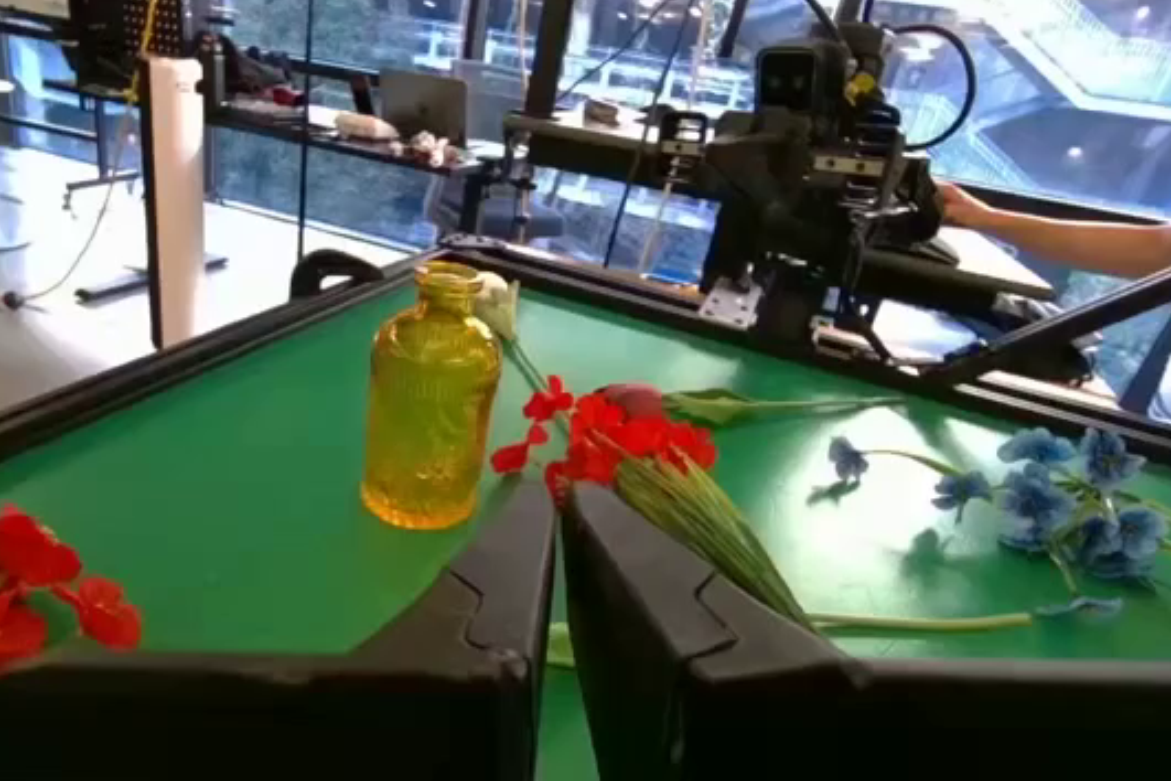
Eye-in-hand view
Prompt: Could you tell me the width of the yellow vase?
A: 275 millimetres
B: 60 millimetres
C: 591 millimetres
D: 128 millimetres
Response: B: 60 millimetres

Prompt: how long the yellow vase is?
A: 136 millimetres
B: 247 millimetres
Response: A: 136 millimetres

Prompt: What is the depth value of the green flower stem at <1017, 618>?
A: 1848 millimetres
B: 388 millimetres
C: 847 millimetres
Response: B: 388 millimetres

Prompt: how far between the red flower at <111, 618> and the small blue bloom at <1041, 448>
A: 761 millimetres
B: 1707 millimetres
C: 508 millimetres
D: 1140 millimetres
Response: C: 508 millimetres

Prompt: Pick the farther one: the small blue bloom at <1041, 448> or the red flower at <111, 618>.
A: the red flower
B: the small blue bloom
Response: B: the small blue bloom

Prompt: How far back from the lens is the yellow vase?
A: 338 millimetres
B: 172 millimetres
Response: A: 338 millimetres

